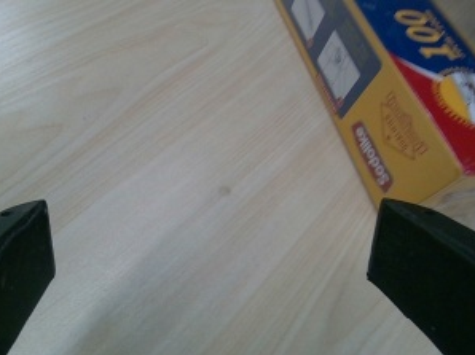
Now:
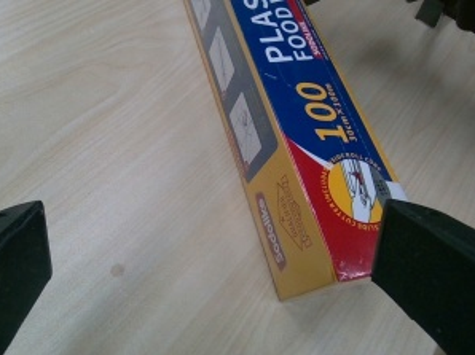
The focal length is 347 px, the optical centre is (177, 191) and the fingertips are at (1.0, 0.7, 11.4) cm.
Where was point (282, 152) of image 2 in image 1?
[388, 70]
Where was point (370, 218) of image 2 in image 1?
out of view
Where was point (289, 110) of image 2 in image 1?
[391, 34]
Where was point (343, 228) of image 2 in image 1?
[462, 130]
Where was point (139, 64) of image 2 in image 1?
[224, 23]
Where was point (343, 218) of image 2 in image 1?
[460, 122]
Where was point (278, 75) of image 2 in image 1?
[376, 4]
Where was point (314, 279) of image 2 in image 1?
[433, 183]
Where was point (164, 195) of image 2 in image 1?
[261, 129]
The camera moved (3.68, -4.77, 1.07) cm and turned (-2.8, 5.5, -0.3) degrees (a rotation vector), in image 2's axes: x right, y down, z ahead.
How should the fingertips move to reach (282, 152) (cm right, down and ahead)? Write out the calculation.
Match in image 1: (388, 70)
Lens distortion: small
With the camera's turn undone = (388, 70) rotated by (2.8, -5.5, 0.3) degrees = (349, 58)
Disparity in y = 58 - 152 = -94 px
Pixels from centre = 58 - 191 = -133 px
Depth = (focal length * move down - pixels from centre * move ahead) / disparity = (347 * (-4.77) - (-133) * 1.07) / (-94) = (-1655.19 - (-142.31)) / (-94) = -1512.88 / (-94) = 16.1 cm
Right of the camera = (x - centre x) * depth / focal length = (282 - 177) * 16.1 / 347 = 4.9 cm
Down from the camera = (y - centre y) * depth / focal length = (152 - 191) * 16.1 / 347 = -1.8 cm
Offset = (right, down, depth) - fingertips = (4.9, -1.8, 16.1) - (1.0, 0.7, 11.4) = (3.9, -2.5, 4.7) cm
Would the fingertips close on that exact spot? no
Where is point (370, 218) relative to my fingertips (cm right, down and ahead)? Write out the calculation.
Match in image 1: out of view, so can't triangulate
Depth: about 14.4 cm
Right of the camera = (x - centre x) * depth / focal length = (370 - 177) * 14.4 / 347 = 8.0 cm
Down from the camera = (y - centre y) * depth / focal length = (218 - 191) * 14.4 / 347 = 1.1 cm
Offset = (right, down, depth) - fingertips = (8.0, 1.1, 14.4) - (1.0, 0.7, 11.4) = (7.0, 0.4, 3.0) cm
Would the fingertips close on that exact spot? no
